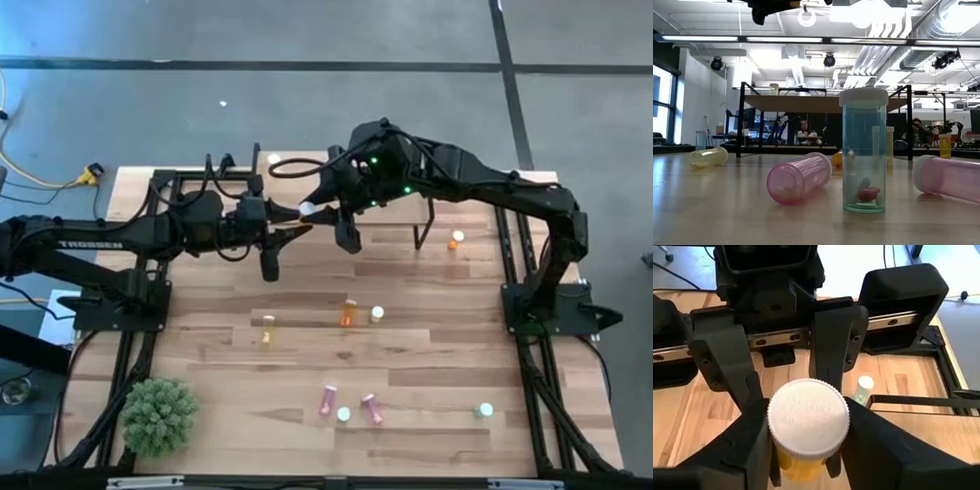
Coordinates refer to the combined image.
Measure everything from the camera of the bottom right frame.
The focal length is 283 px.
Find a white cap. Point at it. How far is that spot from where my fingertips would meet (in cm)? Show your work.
Where the fingertips would meet: at (807, 408), depth ≈ 10.9 cm
White cap: at (807, 417), depth ≈ 8.7 cm
Ahead = object depth - fingertip depth = 8.7 - 10.9 = -2.2 cm
Right of the fingertips ≈ -0.2 cm
Down from the fingertips ≈ -0.1 cm
Total distance = √(ahead² + right² + down²) = √((-2.2)² + (-0.2)² + (-0.1)²) = 2.2 cm
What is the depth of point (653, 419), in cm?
50.1
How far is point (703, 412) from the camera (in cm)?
51.3
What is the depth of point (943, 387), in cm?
54.9
